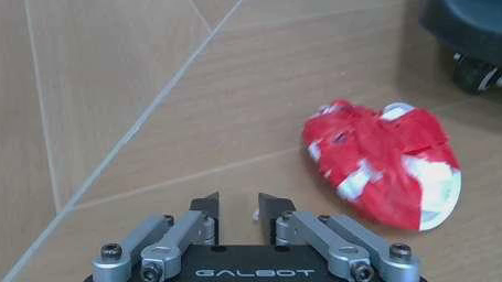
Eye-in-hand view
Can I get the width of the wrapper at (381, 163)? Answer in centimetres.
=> My estimate is 7.7 cm.
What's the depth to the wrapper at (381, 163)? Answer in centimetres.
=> Looks like 22.5 cm.
